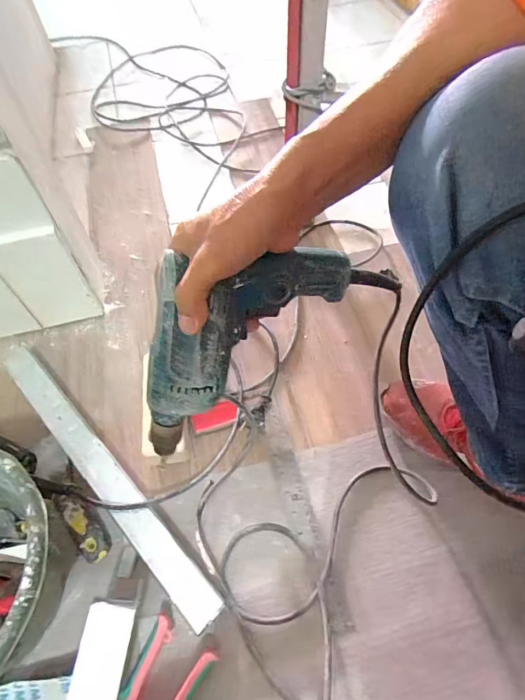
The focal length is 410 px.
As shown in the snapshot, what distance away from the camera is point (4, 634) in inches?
12.22

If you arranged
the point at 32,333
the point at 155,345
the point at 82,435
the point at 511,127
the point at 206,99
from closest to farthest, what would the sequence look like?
the point at 511,127 < the point at 155,345 < the point at 82,435 < the point at 32,333 < the point at 206,99

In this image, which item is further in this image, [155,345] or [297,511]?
[297,511]

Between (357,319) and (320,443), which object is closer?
(320,443)

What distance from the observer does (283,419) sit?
0.575m

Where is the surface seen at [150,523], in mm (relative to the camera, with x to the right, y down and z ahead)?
(-130, 202, 477)

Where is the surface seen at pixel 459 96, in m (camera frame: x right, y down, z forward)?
(0.105, -0.135, 0.218)

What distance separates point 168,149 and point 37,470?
726mm

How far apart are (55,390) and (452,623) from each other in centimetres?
56.7

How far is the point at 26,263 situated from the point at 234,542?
45.6 cm

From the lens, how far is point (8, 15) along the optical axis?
893mm

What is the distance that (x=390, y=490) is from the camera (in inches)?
20.44

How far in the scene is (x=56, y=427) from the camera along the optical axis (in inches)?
21.03

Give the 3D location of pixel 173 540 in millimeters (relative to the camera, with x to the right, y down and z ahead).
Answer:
(-102, 219, 470)

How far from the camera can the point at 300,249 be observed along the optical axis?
0.355 m

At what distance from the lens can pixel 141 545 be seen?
464 mm

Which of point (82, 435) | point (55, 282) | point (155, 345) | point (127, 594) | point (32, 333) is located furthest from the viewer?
point (32, 333)

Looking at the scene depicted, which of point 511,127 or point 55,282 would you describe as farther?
point 55,282

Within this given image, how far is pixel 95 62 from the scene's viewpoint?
121.8cm

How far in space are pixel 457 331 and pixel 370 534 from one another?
32.3 cm

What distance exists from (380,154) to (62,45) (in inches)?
51.04

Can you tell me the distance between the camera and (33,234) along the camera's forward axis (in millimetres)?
520

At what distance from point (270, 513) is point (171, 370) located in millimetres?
257
